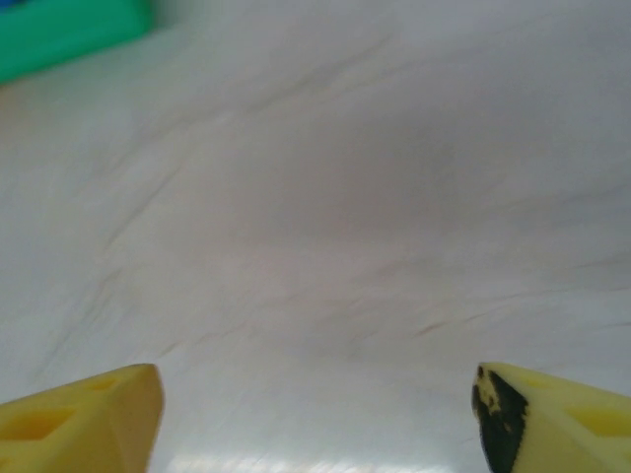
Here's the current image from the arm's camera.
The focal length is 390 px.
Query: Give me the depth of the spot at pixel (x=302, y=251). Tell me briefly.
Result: It's roughly 0.200m from the lens.
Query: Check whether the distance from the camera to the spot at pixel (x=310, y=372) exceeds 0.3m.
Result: No
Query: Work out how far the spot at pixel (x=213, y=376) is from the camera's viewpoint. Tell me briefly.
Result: Its depth is about 0.206m.
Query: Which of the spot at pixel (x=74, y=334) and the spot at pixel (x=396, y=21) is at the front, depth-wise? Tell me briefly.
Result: Looks like the spot at pixel (x=396, y=21).
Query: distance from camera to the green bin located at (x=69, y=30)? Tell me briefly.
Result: Approximately 0.201m.
